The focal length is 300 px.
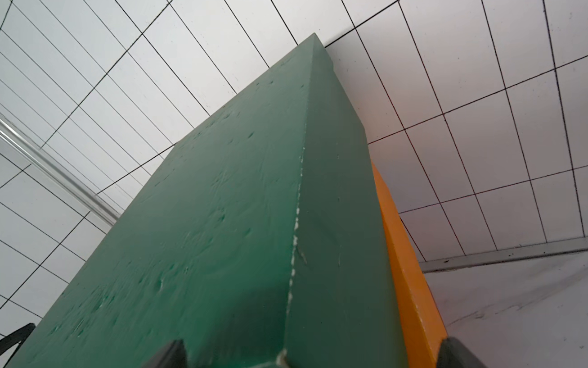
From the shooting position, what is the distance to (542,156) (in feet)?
1.34

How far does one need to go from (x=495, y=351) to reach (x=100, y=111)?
32.24 inches

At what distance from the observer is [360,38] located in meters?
0.39

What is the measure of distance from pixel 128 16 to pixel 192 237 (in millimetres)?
459

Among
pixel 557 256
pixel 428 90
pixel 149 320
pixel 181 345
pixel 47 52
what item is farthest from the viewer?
pixel 47 52

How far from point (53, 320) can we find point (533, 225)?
62.8 centimetres

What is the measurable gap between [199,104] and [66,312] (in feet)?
1.31

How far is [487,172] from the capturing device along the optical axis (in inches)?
17.84

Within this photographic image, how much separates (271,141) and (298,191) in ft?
0.24

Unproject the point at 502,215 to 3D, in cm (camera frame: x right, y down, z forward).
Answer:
(35.7, 5.1, 49.4)

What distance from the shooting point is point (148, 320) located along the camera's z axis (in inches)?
4.92

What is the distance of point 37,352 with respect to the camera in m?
0.19

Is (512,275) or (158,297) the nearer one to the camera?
(158,297)

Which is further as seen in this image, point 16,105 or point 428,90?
point 16,105

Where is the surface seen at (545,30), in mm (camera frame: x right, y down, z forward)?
(286, -162, 324)

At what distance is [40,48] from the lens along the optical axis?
0.57 metres

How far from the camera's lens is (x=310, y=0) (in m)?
0.38

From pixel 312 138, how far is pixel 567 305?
0.52 metres

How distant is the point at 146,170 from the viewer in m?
0.72

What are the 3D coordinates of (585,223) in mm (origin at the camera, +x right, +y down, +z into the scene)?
(465, 58, 453)

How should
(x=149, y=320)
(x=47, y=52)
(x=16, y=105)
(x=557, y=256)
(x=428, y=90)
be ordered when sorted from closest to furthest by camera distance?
(x=149, y=320) < (x=428, y=90) < (x=557, y=256) < (x=47, y=52) < (x=16, y=105)

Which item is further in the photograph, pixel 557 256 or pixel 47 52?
pixel 47 52

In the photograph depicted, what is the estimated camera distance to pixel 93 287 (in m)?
0.20
